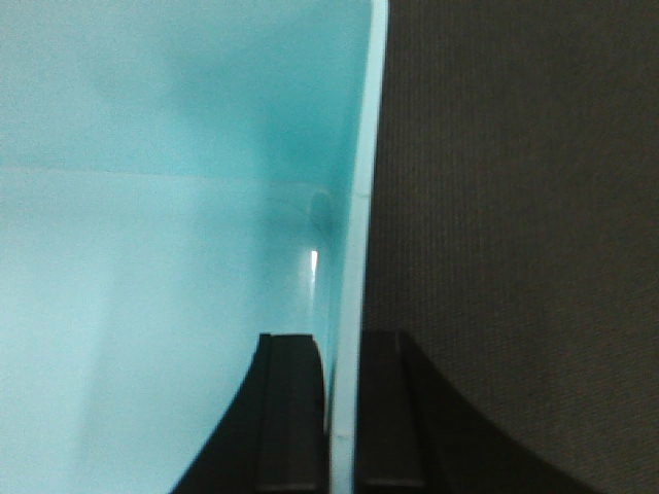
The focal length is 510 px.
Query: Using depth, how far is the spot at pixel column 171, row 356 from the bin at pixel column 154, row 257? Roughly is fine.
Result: around 4 centimeters
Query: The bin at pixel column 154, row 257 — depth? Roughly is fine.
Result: around 21 centimeters
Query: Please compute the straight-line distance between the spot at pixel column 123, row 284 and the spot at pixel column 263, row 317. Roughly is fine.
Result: around 6 centimeters
